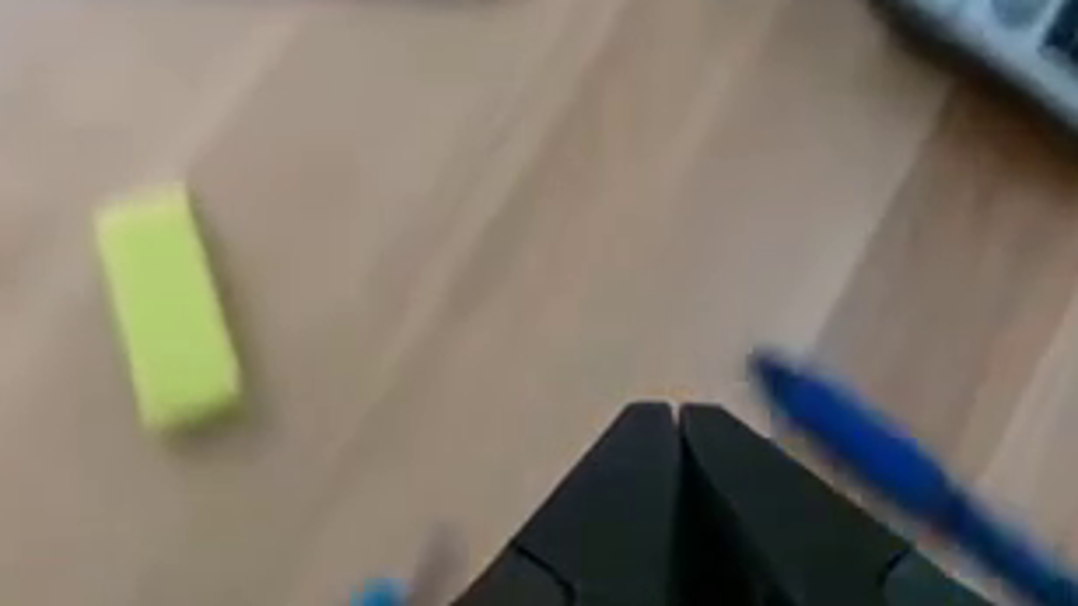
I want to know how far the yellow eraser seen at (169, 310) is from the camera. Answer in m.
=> 0.233 m
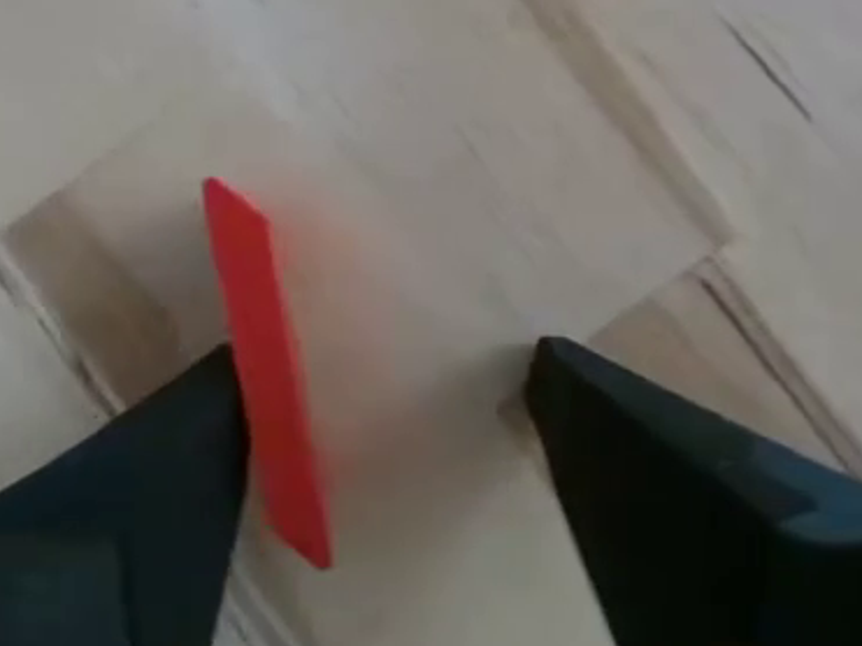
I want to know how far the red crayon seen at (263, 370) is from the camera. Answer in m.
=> 0.092 m
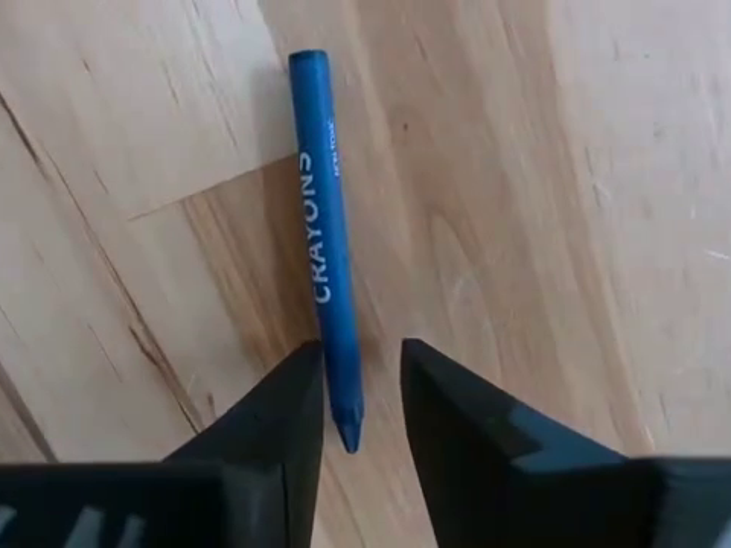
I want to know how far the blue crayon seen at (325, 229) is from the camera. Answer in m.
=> 0.099 m
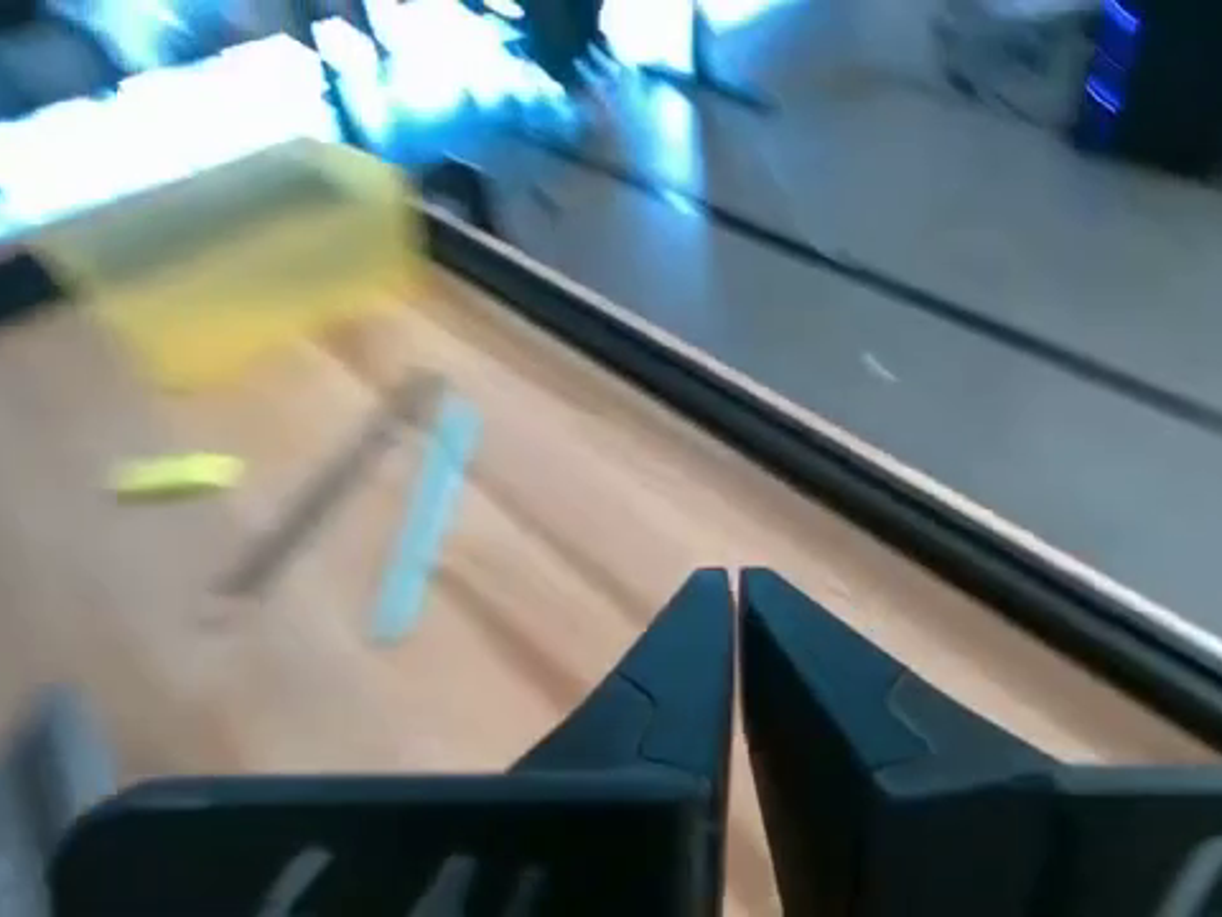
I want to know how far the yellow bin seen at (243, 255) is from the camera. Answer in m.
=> 0.449 m
